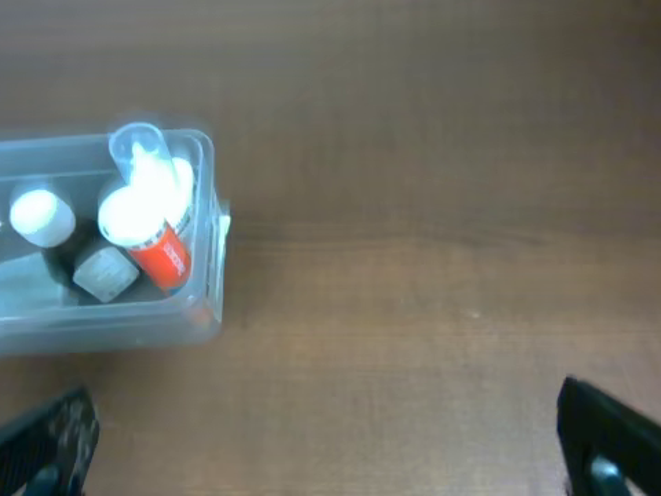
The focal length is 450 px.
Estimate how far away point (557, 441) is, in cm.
29.6
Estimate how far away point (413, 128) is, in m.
0.431
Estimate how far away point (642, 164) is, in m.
0.398
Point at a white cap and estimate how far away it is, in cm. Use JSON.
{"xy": [42, 214], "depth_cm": 26.2}
